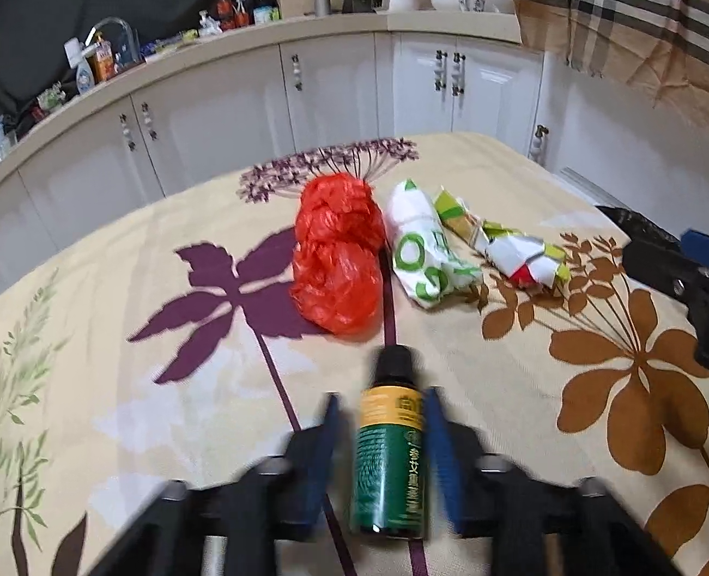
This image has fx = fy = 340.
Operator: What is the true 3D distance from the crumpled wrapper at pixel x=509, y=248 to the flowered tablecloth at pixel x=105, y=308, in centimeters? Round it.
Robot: 26 cm.
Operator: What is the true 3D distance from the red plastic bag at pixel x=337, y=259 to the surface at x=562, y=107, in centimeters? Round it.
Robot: 60 cm.
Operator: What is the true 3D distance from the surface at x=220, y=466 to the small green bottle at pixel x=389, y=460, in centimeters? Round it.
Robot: 7 cm.
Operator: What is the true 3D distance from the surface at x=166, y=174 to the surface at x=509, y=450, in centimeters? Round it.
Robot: 106 cm.
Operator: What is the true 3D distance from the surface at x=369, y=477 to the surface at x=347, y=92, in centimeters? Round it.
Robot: 109 cm.
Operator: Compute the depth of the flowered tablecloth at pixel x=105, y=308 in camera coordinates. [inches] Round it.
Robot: 7 in.
